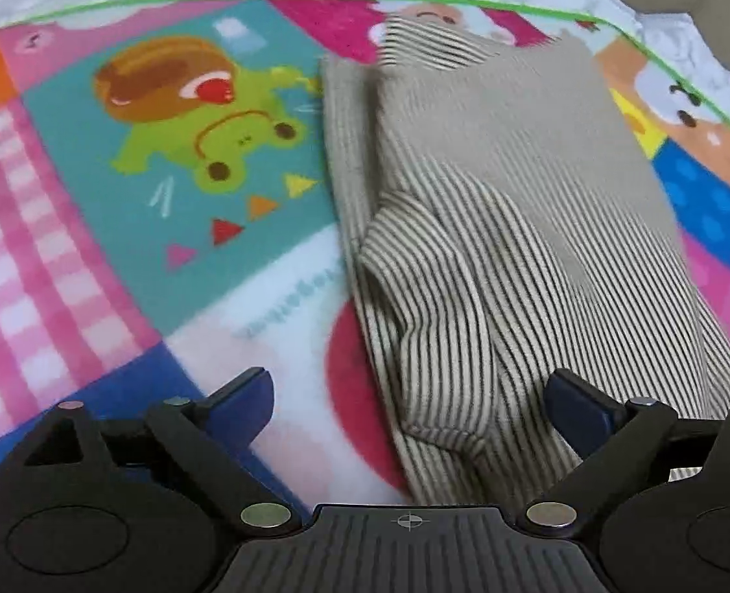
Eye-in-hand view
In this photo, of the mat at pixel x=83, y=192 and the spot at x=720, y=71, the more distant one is the spot at x=720, y=71.
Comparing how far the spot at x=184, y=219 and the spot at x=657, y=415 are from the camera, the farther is the spot at x=184, y=219.
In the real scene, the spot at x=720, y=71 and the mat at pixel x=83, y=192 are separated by 64.4 cm, point to point.
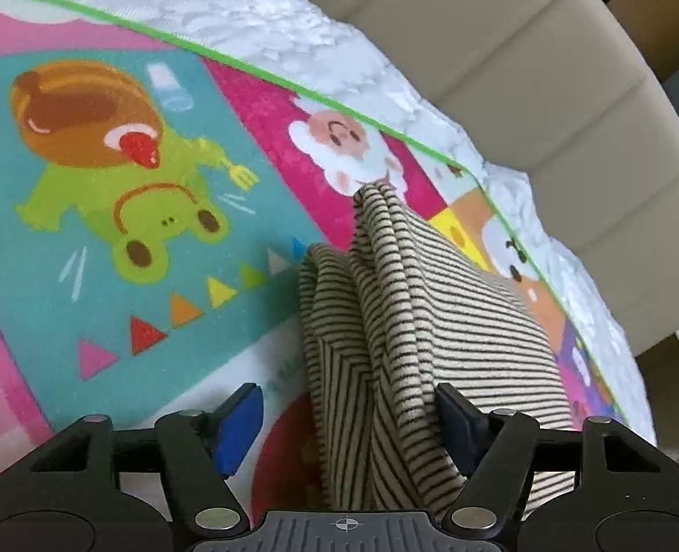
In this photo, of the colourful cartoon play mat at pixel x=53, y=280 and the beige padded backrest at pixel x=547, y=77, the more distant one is the beige padded backrest.
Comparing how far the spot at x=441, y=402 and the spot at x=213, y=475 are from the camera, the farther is the spot at x=441, y=402.
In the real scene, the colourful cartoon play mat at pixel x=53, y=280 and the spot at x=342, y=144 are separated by 24.4 cm, point to point.
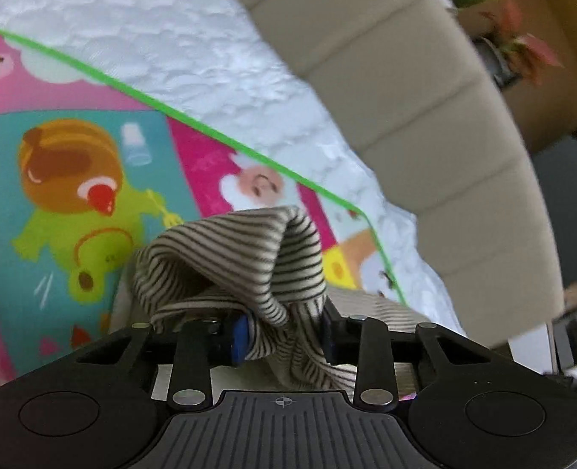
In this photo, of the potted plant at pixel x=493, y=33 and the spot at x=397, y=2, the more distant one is the potted plant at pixel x=493, y=33.
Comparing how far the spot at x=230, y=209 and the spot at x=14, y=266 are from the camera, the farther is the spot at x=230, y=209.
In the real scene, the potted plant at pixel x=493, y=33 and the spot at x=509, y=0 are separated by 10.8 cm, point to point.
